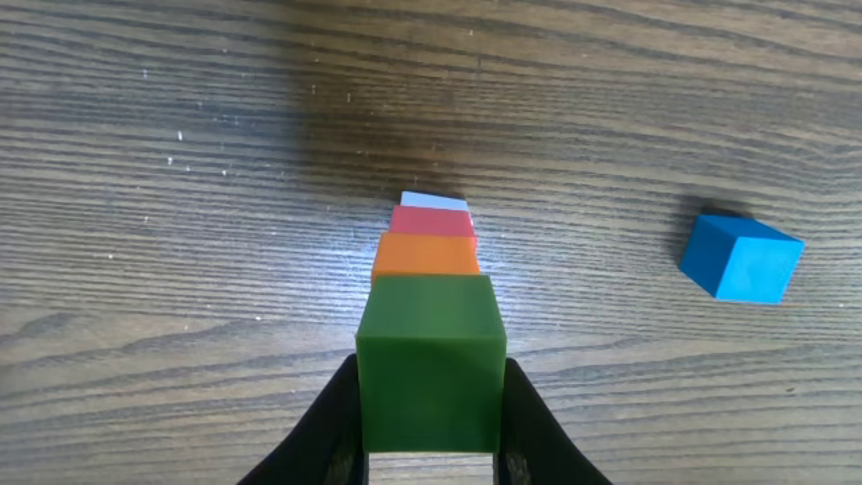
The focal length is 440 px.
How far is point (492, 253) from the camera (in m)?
0.186
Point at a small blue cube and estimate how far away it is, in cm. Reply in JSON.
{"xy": [741, 257], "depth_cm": 16.1}
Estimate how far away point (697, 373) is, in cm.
21.1
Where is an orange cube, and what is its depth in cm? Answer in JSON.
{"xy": [411, 253], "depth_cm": 11.0}
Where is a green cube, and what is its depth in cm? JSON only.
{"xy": [433, 334], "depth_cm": 7.8}
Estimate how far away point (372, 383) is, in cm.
7.9
